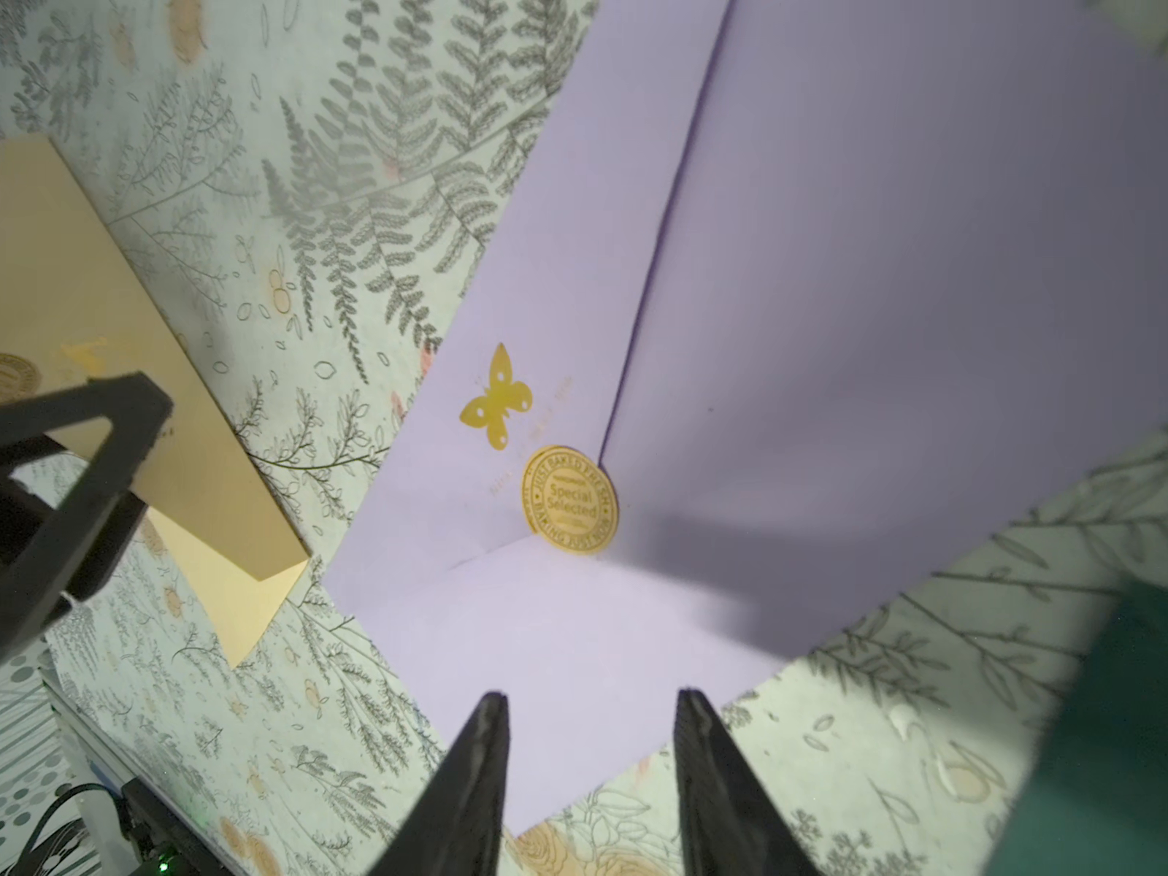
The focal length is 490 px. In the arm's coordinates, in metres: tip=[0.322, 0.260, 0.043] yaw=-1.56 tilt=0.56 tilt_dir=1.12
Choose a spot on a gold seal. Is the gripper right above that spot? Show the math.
Gold seal: pixel (566, 488)
Where the gripper would land: (652, 636)
Gap right in the image ≈ -0.024 m
Gap up in the image ≈ 0.031 m
Image right, in the arm's axes = (cos(yaw), sin(yaw)) = (cos(-1.56), sin(-1.56)) = (0.011, -1.000)
Image up, in the arm's axes = (-sin(yaw), cos(yaw)) = (1.000, 0.011)
Move = gap right * image right + gap up * image up = -0.024 * (0.011, -1.000) + 0.031 * (1.000, 0.011) = (0.031, 0.024) m
New position = tip + move = (0.322, 0.260) + (0.031, 0.024) = (0.353, 0.284) m
Distance to move = sqrt(0.031^2 + 0.024^2) = 0.039 m
Lined up (within 0.02 m)? 0.039 >= 0.02, so no
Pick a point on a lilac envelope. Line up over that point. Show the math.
Lilac envelope: pixel (853, 287)
Where the gripper would land: (652, 636)
Gap right in the image ≈ 0.035 m
Gap up in the image ≈ 0.076 m
Image right, in the arm's axes = (cos(yaw), sin(yaw)) = (cos(-1.56), sin(-1.56)) = (0.011, -1.000)
Image up, in the arm's axes = (-sin(yaw), cos(yaw)) = (1.000, 0.011)
Move = gap right * image right + gap up * image up = 0.035 * (0.011, -1.000) + 0.076 * (1.000, 0.011) = (0.076, -0.034) m
New position = tip + move = (0.322, 0.260) + (0.076, -0.034) = (0.398, 0.226) m
Distance to move = sqrt(0.076^2 + (-0.034)^2) = 0.083 m
Lined up before the move (within 0.02 m)? 0.083 >= 0.02, so no
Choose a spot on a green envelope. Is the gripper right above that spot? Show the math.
Green envelope: pixel (1164, 782)
Where the gripper would land: (652, 636)
Gap right in the image ≈ 0.086 m
Gap up in the image ≈ 0.005 m (measured parallel to the ground, though from here the point appears below the landing spot)
Image right, in the arm's axes = (cos(yaw), sin(yaw)) = (cos(-1.56), sin(-1.56)) = (0.011, -1.000)
Image up, in the arm's axes = (-sin(yaw), cos(yaw)) = (1.000, 0.011)
Move = gap right * image right + gap up * image up = 0.086 * (0.011, -1.000) + 0.005 * (1.000, 0.011) = (0.006, -0.086) m
New position = tip + move = (0.322, 0.260) + (0.006, -0.086) = (0.328, 0.174) m
Distance to move = sqrt(0.006^2 + (-0.086)^2) = 0.086 m
Lined up (within 0.02 m)? 0.086 >= 0.02, so no
